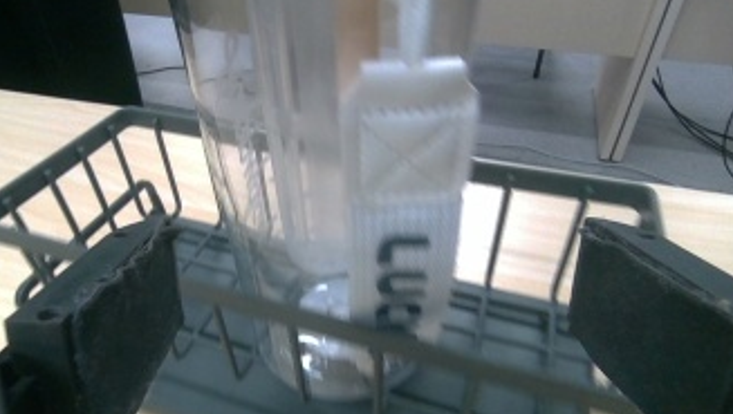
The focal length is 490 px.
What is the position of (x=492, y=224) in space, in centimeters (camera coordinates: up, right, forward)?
(-1.2, 8.2, 32.7)

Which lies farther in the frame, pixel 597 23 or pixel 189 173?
pixel 597 23

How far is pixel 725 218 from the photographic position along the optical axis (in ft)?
1.098

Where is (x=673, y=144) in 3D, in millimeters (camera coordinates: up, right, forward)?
(179, 871, 1452)

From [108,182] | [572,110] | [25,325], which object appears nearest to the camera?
[25,325]

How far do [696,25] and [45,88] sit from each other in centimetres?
169.4

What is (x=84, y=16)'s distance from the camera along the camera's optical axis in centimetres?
122.2

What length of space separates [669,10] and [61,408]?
4.844ft

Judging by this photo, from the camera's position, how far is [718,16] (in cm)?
123.4

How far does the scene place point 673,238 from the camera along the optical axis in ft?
1.044

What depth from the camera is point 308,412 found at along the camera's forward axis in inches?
8.46

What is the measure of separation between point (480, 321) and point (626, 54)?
4.367ft

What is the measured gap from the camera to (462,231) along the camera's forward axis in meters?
0.321

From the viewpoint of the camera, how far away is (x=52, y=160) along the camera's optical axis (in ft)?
0.659

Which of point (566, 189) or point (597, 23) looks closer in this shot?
point (566, 189)

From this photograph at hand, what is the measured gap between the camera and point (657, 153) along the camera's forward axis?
1421mm

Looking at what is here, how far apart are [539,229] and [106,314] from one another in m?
0.299
